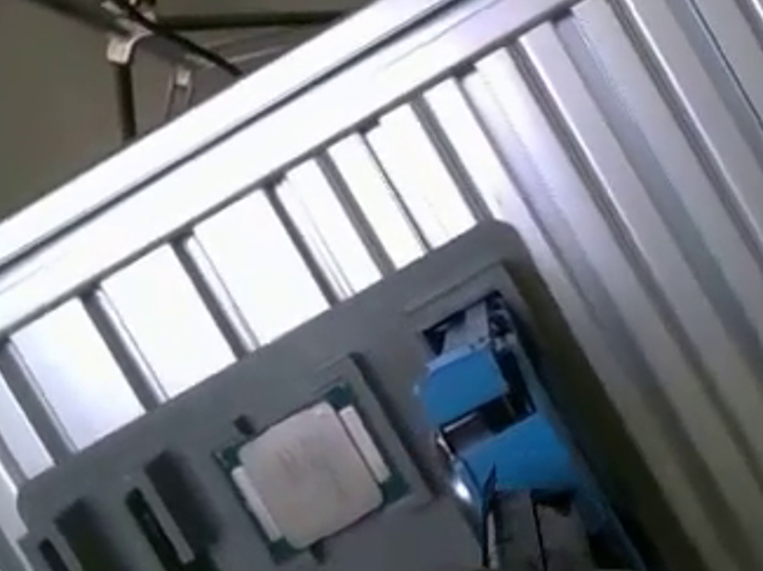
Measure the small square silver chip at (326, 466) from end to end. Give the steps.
True size ≈ 4.8 cm
Opposite edges: (251, 509), (372, 441)
Size in pixels = sqrt((372 - 251)^2 + (509 - 441)^2) = 139 px
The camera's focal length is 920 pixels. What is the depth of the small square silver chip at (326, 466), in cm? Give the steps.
Distance from the camera = focal length * true size / size in pixels = 920 * 4.8 / 139 = 31.8 cm
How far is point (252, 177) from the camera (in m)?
0.334
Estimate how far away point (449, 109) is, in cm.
33.4
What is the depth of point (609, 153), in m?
0.333
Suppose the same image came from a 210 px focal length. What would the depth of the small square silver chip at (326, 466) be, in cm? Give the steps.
Distance from the camera = focal length * true size / size in pixels = 210 * 4.8 / 139 = 7.3 cm
